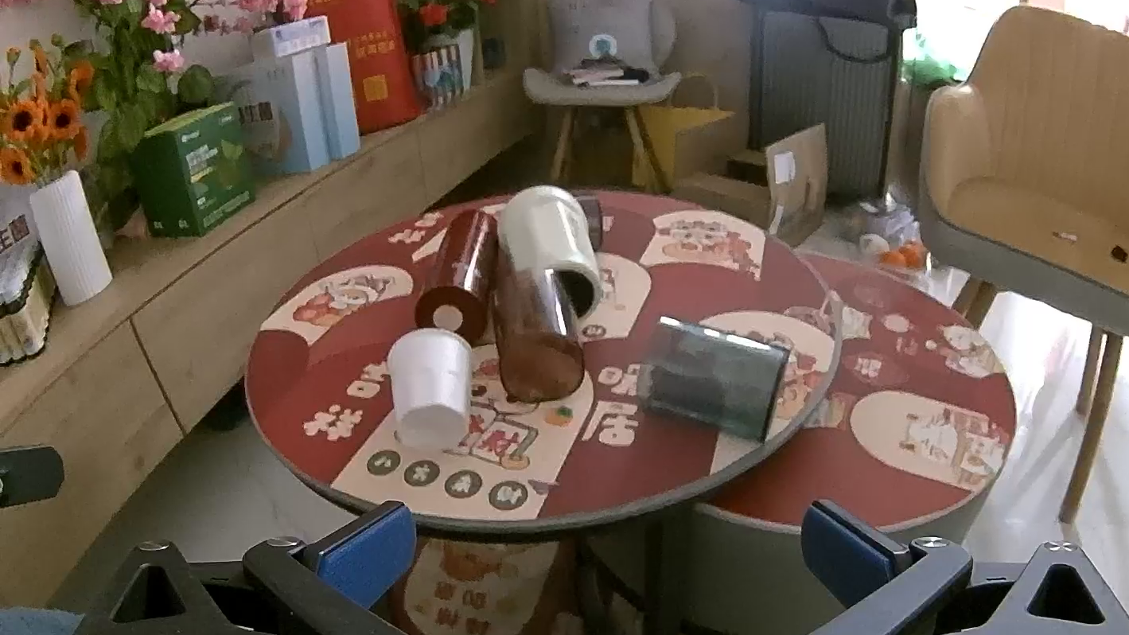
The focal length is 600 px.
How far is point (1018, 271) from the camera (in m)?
0.679
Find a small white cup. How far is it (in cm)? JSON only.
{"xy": [430, 388], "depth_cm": 37.4}
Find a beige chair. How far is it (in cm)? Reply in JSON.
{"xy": [1067, 189], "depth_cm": 84.3}
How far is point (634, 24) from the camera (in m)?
1.687
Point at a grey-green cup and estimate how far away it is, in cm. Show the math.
Location: (713, 382)
Edge pixels: (698, 422), (724, 332)
Span in the image = √((724 - 698)² + (422 - 332)²) = 94 px
Real span ≈ 6.6 cm
Distance = focal length · real span / span in the image = 600 · 6.6 / 94 = 42.1 cm
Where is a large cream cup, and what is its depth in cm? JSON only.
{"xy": [551, 241], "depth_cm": 50.1}
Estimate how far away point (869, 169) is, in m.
1.762
